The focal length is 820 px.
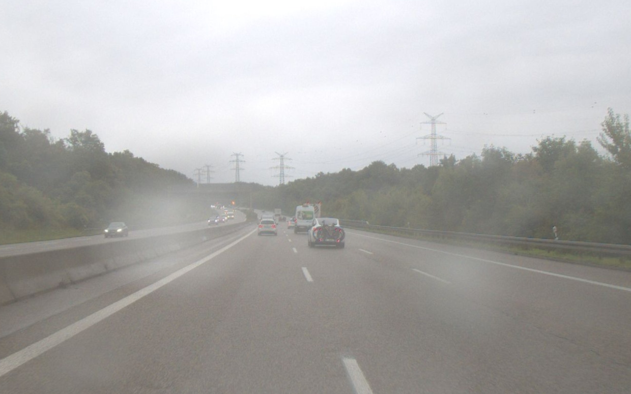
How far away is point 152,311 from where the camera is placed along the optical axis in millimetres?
13725

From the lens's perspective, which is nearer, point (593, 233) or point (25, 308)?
point (25, 308)

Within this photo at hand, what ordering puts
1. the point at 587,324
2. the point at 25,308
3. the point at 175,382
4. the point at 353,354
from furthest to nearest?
the point at 25,308 > the point at 587,324 > the point at 353,354 > the point at 175,382

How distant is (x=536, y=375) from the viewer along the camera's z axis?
8.38 m

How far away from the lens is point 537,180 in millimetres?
57127

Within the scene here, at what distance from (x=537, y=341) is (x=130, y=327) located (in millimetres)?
5679

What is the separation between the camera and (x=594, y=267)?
28.0m

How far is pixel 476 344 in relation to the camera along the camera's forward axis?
10.5m

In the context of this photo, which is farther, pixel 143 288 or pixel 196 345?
pixel 143 288

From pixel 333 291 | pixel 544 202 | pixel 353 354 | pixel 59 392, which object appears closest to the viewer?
pixel 59 392

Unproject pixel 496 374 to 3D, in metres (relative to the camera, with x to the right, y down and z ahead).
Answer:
(1.83, 1.72, 8.34)

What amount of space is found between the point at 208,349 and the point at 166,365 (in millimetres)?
1026

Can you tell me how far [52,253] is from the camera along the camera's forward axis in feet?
58.8

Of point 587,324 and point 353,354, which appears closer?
point 353,354

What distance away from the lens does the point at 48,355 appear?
928cm

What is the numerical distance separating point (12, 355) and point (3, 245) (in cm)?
6068

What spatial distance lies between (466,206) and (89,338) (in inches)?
2656

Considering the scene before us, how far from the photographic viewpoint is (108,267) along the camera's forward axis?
22.9m

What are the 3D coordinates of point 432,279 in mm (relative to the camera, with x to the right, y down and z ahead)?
(3157, 2123, 22258)

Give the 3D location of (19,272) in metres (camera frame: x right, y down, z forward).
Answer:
(-5.71, 1.38, 15.62)

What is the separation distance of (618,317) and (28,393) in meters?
10.3

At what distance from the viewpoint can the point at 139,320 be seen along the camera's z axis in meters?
12.3

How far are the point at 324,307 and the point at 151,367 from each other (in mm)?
6480
